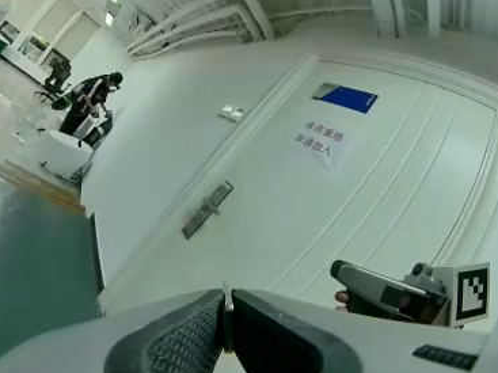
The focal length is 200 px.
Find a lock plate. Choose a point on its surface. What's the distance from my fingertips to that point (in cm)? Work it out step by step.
Where the fingertips would meet: pixel (238, 285), depth ≈ 11.0 cm
Lock plate: pixel (208, 210), depth ≈ 97.1 cm
Ahead = object depth − fingertip depth = 97.1 − 11.0 = 86.1 cm
Right of the fingertips ≈ -8.6 cm
Down from the fingertips ≈ 4.1 cm
Straight-line distance = √(ahead² + right² + down²) = √(86.1² + (-8.6)² + 4.1²) = 86.6 cm
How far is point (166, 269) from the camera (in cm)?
97.3
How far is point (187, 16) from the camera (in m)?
1.862
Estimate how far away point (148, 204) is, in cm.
131.6
